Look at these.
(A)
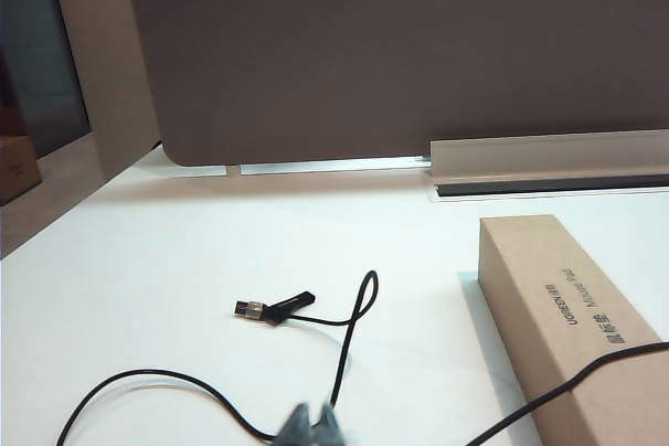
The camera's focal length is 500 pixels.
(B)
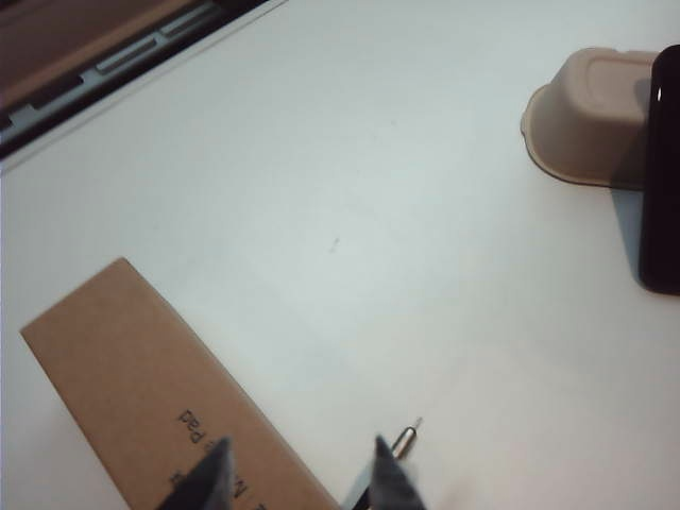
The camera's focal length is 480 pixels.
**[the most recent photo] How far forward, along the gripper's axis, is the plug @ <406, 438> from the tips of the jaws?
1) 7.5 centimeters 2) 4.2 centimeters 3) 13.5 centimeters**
3) 13.5 centimeters

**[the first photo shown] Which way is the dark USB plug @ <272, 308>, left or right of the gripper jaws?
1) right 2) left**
2) left

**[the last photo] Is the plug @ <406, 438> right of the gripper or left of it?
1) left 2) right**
2) right

